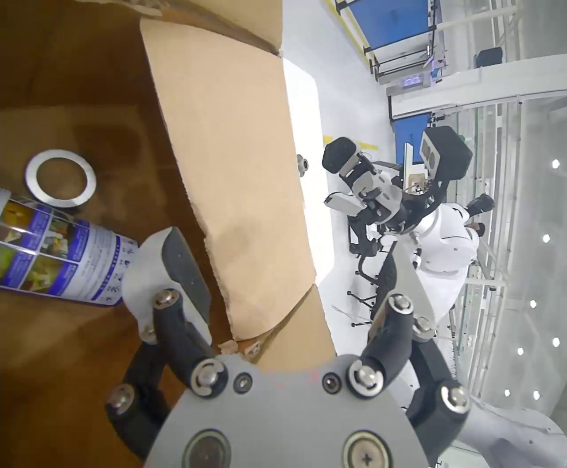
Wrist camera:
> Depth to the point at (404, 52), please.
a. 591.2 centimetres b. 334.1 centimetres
b.
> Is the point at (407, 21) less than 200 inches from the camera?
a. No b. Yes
b.
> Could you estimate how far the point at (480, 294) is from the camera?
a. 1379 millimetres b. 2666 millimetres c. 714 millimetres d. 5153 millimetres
d.
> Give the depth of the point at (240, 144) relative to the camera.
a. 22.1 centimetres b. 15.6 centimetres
b.
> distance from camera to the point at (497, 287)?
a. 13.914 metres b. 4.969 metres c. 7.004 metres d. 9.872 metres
b.
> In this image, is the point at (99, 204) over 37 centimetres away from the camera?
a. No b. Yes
a.
